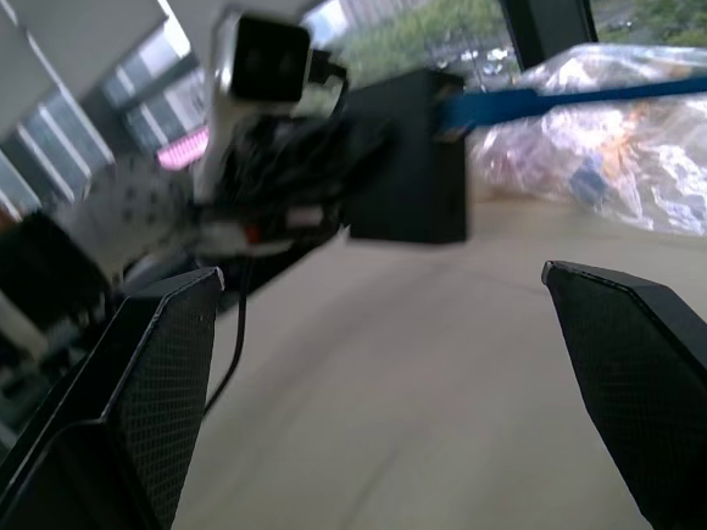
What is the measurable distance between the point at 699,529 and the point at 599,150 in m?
0.431

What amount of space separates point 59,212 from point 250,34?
0.429ft

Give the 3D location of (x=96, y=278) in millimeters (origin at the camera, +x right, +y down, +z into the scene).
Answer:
(-130, 7, 238)

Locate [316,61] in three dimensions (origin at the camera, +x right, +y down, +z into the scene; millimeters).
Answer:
(-19, -103, 241)

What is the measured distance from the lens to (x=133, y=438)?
6.1 centimetres

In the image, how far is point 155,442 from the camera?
6.6 cm

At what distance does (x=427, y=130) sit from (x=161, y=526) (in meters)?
0.127

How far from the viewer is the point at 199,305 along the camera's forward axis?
86 millimetres

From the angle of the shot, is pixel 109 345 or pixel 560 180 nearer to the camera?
pixel 109 345

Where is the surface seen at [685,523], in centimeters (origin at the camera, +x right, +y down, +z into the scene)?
(4.3, 3.4, 6.4)

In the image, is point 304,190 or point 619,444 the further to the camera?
point 304,190

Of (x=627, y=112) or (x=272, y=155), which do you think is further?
(x=627, y=112)

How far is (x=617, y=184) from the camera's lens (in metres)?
0.401

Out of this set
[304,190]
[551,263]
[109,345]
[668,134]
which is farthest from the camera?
[668,134]

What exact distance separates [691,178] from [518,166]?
155 mm

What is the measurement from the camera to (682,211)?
1.158ft

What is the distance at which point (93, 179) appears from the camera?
24.9cm

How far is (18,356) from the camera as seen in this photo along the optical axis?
0.221 meters

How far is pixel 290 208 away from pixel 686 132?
0.352m

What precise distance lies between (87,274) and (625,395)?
237 millimetres

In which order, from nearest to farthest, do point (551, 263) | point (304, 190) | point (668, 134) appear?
point (551, 263)
point (304, 190)
point (668, 134)

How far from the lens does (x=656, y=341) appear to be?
0.069m

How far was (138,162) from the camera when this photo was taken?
253 mm
